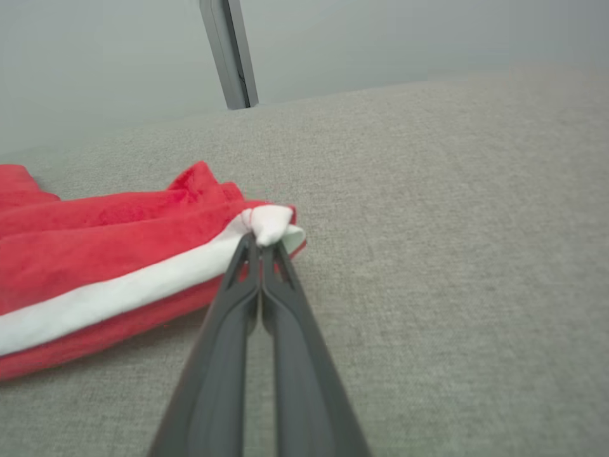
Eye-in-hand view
The front-to-back separation from pixel (593, 174) back to pixel (222, 129) is 8.8cm.
Straight-line distance, pixel (222, 129) to pixel (593, 174): 25.2cm.
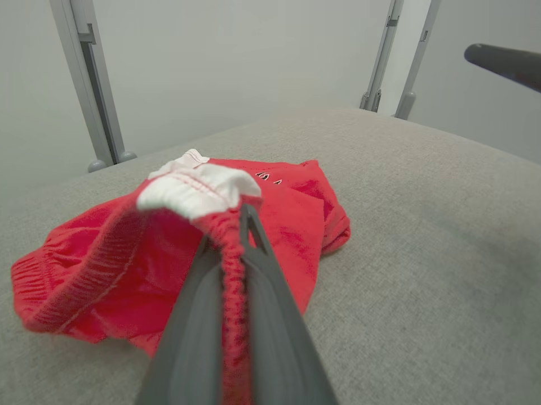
Straight-line distance, pixel (52, 89) to pixel (1, 35): 10.2cm.
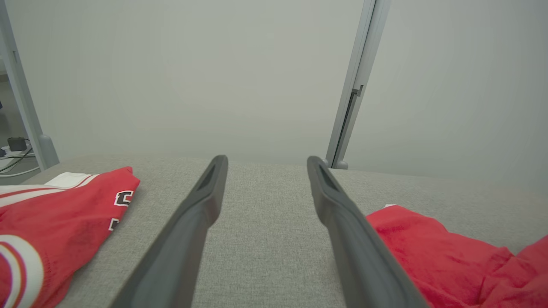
Straight-line distance, pixel (408, 237) to pixel (209, 125): 59.0cm.
